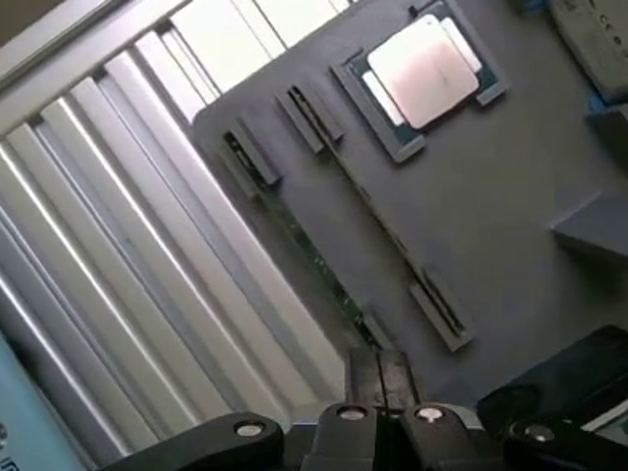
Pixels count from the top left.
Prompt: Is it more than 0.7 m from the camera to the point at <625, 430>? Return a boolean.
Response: False

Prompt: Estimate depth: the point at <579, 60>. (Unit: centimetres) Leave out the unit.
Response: 28.9

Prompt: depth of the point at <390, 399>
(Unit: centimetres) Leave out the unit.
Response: 13.0

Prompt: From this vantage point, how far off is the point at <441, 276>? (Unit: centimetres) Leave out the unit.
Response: 31.0

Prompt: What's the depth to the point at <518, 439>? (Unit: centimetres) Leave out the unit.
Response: 10.5

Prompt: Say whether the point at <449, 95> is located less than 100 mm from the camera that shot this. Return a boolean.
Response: False

